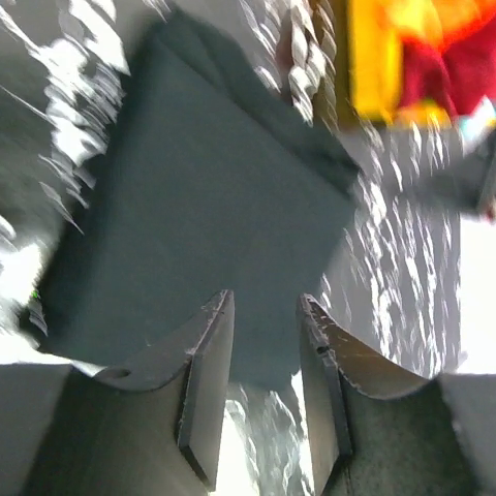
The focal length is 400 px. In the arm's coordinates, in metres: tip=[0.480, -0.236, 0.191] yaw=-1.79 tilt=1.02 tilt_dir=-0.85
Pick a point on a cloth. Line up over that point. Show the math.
Cloth: pixel (478, 67)
Going straight down, the gripper lands at: (86, 258)
Error right in the image ≈ 0.371 m
Error up in the image ≈ 0.189 m
Image right, in the arm's axes = (cos(yaw), sin(yaw)) = (cos(-1.79), sin(-1.79)) = (-0.217, -0.976)
Image up, in the arm's axes = (-sin(yaw), cos(yaw)) = (0.976, -0.217)
Move = error right * image right + error up * image up = 0.371 * (-0.217, -0.976) + 0.189 * (0.976, -0.217) = (0.104, -0.403) m
Target = tip + move = (0.480, -0.236) + (0.104, -0.403) = (0.584, -0.639) m
Distance to move = sqrt(0.104^2 + (-0.403)^2) = 0.416 m
Lined up already (within 0.02 m)? 0.416 >= 0.02, so no
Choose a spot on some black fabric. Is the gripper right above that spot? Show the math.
Black fabric: pixel (221, 193)
Going straight down, the gripper lands at: (86, 258)
Error right in the image ≈ 0.116 m
Error up in the image ≈ 0.047 m
Image right, in the arm's axes = (cos(yaw), sin(yaw)) = (cos(-1.79), sin(-1.79)) = (-0.217, -0.976)
Image up, in the arm's axes = (-sin(yaw), cos(yaw)) = (0.976, -0.217)
Move = error right * image right + error up * image up = 0.116 * (-0.217, -0.976) + 0.047 * (0.976, -0.217) = (0.021, -0.123) m
Target = tip + move = (0.480, -0.236) + (0.021, -0.123) = (0.501, -0.359) m
Distance to move = sqrt(0.021^2 + (-0.123)^2) = 0.125 m
Lined up (within 0.02 m)? 0.125 >= 0.02, so no
